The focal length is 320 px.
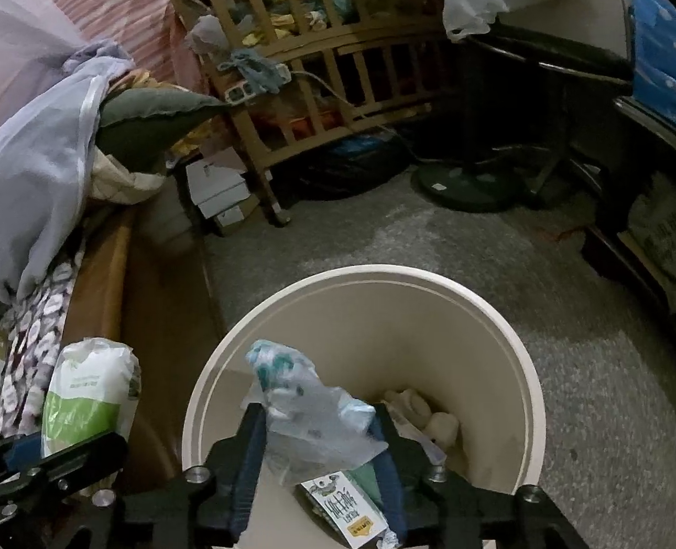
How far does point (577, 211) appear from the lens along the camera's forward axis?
0.78 m

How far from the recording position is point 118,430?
0.11 metres

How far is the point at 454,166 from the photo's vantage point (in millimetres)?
949

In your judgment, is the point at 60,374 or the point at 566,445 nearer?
the point at 60,374

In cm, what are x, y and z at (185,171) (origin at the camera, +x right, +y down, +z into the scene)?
(-57.4, -42.4, 111.6)

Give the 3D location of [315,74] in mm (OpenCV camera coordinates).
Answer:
(-48, -557, 766)

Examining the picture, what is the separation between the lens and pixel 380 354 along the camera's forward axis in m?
0.34

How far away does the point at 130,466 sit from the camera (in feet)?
0.43

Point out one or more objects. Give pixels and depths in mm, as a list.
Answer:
- open bin (531, 379): 175 mm
- crumpled plastic wrapper (308, 410): 102 mm

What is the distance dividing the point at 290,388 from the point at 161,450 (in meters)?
0.15

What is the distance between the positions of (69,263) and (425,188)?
888 millimetres

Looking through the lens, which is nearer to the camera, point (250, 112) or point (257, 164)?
point (250, 112)

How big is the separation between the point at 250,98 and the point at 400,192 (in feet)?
1.70

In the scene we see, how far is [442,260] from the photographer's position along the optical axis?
2.481 ft

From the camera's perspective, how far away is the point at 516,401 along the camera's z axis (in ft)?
0.62

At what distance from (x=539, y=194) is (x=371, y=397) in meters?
0.80

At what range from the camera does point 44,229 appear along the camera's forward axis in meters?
0.24

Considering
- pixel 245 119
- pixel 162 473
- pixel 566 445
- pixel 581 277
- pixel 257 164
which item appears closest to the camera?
pixel 162 473
